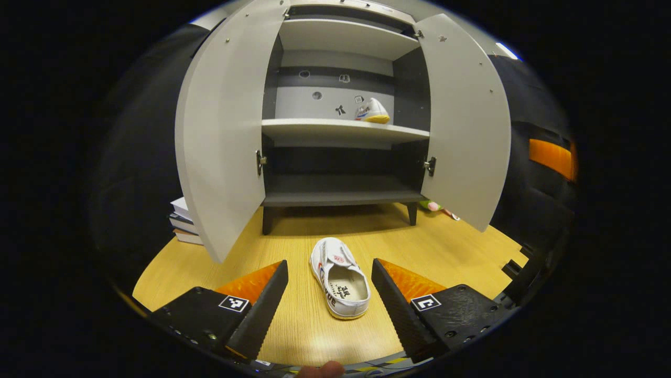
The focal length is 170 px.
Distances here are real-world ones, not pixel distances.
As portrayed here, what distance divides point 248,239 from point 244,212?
0.186m

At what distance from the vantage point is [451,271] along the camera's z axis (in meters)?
0.280

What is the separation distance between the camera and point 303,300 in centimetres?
24.6

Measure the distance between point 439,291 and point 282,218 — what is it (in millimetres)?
516

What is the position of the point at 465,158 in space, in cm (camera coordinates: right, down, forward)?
(28.8, -7.8, 28.1)

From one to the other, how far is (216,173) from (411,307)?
249 millimetres

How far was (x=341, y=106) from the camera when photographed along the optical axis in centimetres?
56.9

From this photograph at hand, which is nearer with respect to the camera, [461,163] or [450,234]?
[461,163]

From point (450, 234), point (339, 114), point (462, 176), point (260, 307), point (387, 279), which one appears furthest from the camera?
point (339, 114)

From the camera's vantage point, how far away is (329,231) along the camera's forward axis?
0.467 meters

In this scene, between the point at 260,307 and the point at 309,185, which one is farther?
the point at 309,185

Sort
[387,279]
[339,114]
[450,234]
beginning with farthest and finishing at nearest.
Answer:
[339,114], [450,234], [387,279]

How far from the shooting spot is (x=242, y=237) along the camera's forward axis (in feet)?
1.357

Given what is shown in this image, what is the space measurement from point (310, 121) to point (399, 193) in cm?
31.8

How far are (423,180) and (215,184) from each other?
1.612 ft

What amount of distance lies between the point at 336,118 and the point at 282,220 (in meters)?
0.462

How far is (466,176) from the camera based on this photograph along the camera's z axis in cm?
28.3

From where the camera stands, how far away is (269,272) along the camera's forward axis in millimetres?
118

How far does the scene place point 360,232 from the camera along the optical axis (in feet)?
1.506

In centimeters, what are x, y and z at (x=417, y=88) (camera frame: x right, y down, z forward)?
(26.9, -37.7, 40.6)

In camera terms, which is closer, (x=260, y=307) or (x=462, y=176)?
(x=260, y=307)

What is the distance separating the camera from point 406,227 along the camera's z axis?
0.472 meters

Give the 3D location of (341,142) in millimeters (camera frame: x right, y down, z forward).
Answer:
(24, -201, 601)
